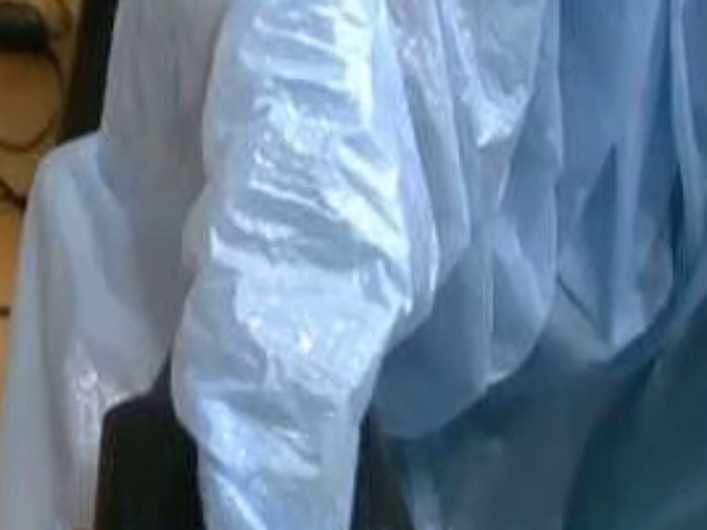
The camera sees pixel x=228, y=175 at a depth of eleven centimetres.
The camera sees pixel x=476, y=93 at a depth of fifteen centimetres.
The camera sees pixel x=265, y=6 at a depth of twelve centimetres.
The camera sees pixel x=209, y=69 at a depth of thirteen centimetres.
